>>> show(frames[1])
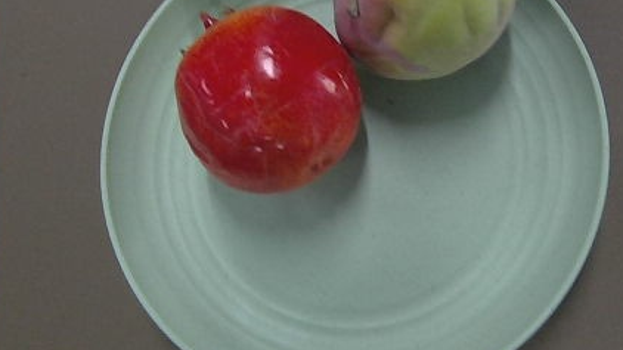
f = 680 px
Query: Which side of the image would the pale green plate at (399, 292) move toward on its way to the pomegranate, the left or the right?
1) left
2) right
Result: 1)
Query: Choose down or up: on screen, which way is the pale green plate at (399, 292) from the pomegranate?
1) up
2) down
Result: 2)
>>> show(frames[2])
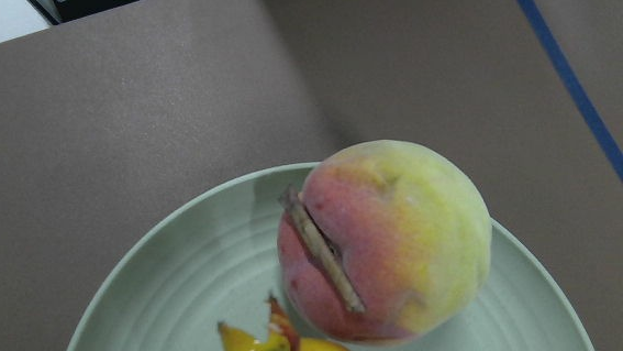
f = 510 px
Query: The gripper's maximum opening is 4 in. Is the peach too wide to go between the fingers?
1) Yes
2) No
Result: 2)
